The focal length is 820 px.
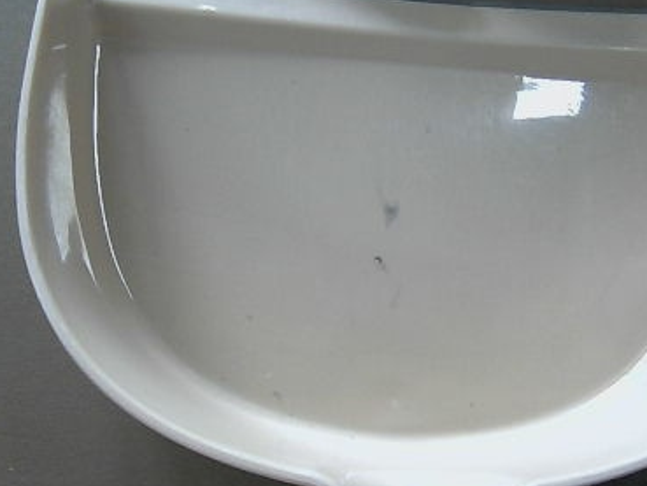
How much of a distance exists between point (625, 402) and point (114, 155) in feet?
0.592

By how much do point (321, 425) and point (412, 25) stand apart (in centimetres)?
13.8

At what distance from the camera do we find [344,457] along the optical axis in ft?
0.782

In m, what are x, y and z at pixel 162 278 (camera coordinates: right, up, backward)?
(-0.051, -0.011, -0.259)

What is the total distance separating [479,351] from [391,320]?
29 millimetres

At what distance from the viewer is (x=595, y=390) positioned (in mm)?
255

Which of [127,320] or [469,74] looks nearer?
[127,320]

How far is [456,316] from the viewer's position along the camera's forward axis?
0.258 m

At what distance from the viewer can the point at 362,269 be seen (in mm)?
261

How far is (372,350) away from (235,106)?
0.305ft

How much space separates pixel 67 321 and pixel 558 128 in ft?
0.558

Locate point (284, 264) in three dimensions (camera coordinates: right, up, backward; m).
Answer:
(-0.012, -0.007, -0.261)

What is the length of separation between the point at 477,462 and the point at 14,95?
0.189m

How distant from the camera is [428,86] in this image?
0.278 m

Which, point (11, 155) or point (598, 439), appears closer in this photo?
point (598, 439)

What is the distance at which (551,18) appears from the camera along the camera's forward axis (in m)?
0.286

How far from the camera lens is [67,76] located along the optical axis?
270 mm

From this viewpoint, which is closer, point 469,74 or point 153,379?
point 153,379

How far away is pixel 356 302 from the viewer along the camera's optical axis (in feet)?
0.847

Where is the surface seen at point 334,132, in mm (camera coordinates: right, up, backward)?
(4, 37, -273)

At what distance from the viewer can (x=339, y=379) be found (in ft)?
0.826
